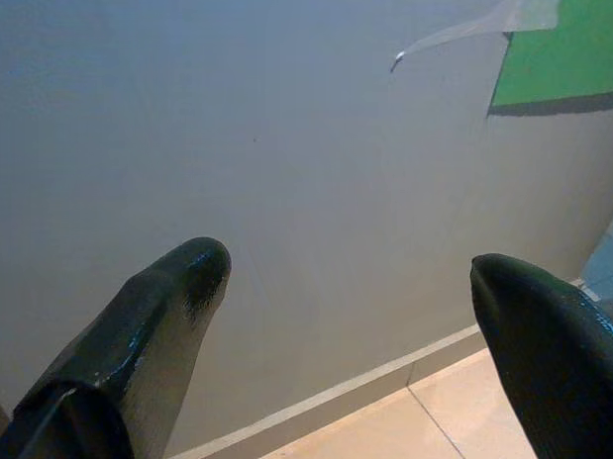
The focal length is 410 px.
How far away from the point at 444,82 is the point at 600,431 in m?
0.49

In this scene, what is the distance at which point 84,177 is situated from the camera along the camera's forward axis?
1.168 ft

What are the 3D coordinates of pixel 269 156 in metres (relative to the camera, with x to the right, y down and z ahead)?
(-0.039, -0.078, 0.433)

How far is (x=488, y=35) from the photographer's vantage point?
478 millimetres

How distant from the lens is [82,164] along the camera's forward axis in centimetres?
35.0

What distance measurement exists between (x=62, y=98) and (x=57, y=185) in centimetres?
7.7

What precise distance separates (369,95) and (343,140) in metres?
0.06

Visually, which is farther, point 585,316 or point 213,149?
point 213,149

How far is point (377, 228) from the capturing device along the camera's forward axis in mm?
574

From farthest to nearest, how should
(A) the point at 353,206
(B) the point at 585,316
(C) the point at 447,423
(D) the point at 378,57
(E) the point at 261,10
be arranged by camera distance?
(C) the point at 447,423
(A) the point at 353,206
(D) the point at 378,57
(E) the point at 261,10
(B) the point at 585,316

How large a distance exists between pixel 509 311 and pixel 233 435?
72.9cm

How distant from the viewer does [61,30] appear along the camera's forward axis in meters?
0.29

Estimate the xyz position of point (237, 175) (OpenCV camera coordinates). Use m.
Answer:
(-0.073, -0.057, 0.426)

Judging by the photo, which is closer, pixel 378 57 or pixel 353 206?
pixel 378 57

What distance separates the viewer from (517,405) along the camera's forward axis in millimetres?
80

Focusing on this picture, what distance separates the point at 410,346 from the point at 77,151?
72.3 cm

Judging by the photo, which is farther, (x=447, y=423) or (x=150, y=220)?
(x=447, y=423)

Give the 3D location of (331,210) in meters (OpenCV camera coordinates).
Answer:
(0.032, -0.025, 0.516)

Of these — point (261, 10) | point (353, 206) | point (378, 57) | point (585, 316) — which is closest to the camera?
point (585, 316)

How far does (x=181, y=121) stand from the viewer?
36.9 cm

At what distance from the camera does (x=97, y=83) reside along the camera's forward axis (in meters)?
0.32

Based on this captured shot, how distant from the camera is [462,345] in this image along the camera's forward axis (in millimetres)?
898

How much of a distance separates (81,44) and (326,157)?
25.9 centimetres
